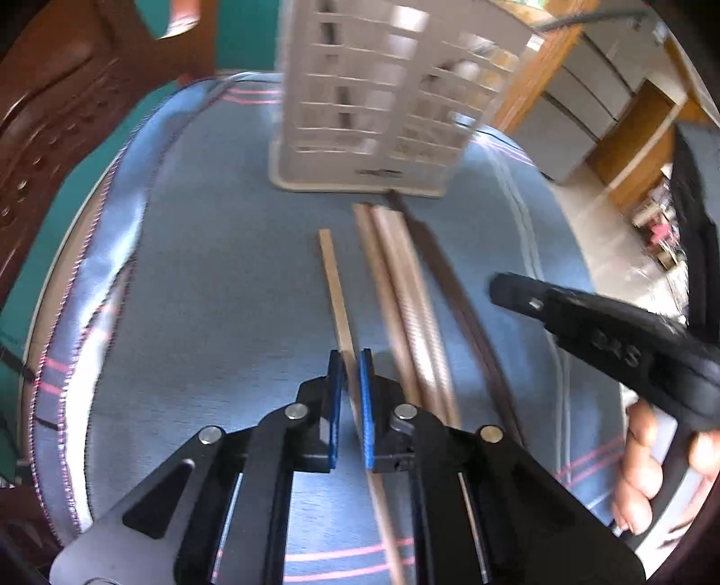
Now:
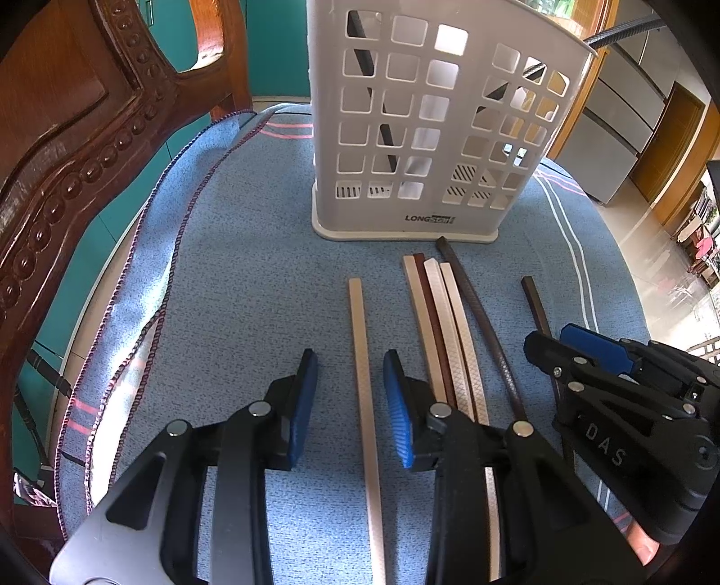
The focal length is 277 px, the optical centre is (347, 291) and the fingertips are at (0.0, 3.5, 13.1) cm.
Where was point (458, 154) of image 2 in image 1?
[408, 114]
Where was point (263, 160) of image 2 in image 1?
[225, 122]
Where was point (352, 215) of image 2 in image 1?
[309, 168]
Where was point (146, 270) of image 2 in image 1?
[115, 225]
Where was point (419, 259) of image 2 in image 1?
[370, 208]
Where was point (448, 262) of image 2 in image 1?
[399, 210]
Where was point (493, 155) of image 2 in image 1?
[440, 117]
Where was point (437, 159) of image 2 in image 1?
[389, 119]
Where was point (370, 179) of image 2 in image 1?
[327, 135]
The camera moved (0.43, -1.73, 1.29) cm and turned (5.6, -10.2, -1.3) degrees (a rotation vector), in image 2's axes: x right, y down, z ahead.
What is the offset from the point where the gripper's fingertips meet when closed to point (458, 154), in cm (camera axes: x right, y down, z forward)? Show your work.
Match in image 1: (408, 114)
Lens distortion: too large to triangulate
Depth by eye ≈ 12.2 cm
Right of the camera ≈ 5.7 cm
Down from the camera ≈ -7.1 cm
Offset = (right, down, depth) − fingertips = (5.7, -7.1, 12.2) − (0.0, 3.5, 13.1) = (5.7, -10.6, -0.9) cm
Is that point where the fingertips would close? no
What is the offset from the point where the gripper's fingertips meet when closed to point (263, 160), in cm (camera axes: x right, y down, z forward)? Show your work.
Match in image 1: (225, 122)
Lens distortion: too large to triangulate
Depth by eye ≈ 19.1 cm
Right of the camera ≈ -6.6 cm
Down from the camera ≈ -10.2 cm
Offset = (right, down, depth) − fingertips = (-6.6, -10.2, 19.1) − (0.0, 3.5, 13.1) = (-6.6, -13.7, 6.0) cm
Is that point where the fingertips would close? no
